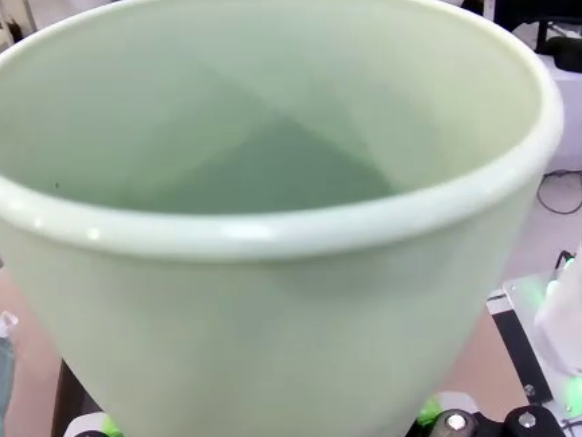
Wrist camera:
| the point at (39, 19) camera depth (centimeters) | 294.7 |
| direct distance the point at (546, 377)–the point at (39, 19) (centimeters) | 357.1 |
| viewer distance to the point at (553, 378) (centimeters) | 57.2 |
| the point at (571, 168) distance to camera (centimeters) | 208.8 |
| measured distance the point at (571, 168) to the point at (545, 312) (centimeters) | 181.8 |
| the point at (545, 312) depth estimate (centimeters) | 61.6 |
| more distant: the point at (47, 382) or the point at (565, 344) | point at (565, 344) |
